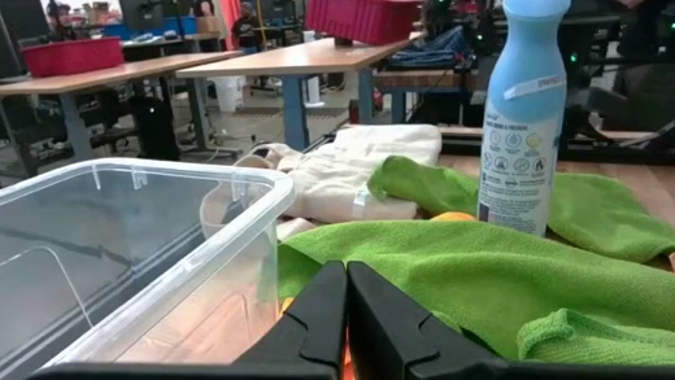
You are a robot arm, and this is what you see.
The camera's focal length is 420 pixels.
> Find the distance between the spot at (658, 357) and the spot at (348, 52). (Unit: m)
2.0
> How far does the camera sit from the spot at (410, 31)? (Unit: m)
2.6
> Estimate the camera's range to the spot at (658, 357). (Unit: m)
0.2
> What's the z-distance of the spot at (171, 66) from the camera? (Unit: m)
3.3
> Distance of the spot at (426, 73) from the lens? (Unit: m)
1.9
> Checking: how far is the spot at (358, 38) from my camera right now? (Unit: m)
2.3
